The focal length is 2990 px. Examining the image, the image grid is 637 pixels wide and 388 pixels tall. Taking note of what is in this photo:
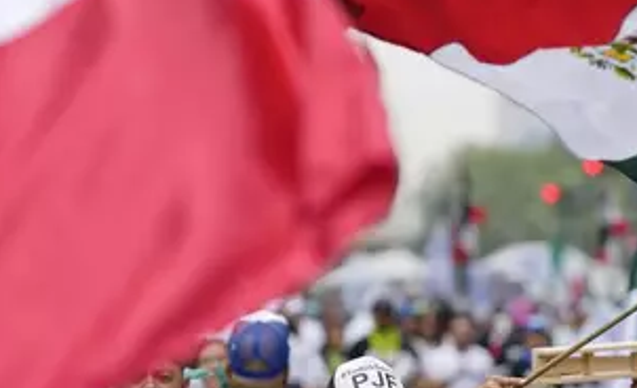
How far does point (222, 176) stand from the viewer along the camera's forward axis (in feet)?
15.6

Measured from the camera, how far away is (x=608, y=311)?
74.1 ft

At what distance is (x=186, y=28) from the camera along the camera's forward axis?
16.2 ft

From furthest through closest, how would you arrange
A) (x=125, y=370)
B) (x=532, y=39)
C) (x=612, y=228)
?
(x=612, y=228)
(x=532, y=39)
(x=125, y=370)

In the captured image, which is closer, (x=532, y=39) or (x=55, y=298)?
(x=55, y=298)

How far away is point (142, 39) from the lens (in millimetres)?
4919

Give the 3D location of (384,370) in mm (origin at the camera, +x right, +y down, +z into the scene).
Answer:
(179, 474, 8038)

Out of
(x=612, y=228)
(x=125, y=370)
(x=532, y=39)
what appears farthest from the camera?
(x=612, y=228)

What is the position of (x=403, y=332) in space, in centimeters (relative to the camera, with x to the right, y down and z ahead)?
(85, 138, 2981)

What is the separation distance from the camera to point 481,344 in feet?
95.6

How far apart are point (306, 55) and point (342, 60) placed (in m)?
0.06

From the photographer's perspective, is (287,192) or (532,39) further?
(532,39)

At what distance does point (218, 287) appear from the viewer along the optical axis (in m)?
4.73

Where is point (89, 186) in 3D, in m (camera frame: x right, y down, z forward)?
(-0.37, -0.01, 4.84)

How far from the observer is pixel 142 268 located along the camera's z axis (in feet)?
15.6

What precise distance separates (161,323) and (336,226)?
1.12ft

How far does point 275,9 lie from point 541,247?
60358mm

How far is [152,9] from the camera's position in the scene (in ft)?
16.1

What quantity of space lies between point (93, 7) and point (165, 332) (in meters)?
0.61

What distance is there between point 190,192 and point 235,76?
22 cm

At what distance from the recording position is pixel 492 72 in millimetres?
7926

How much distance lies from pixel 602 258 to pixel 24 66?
34.8 metres
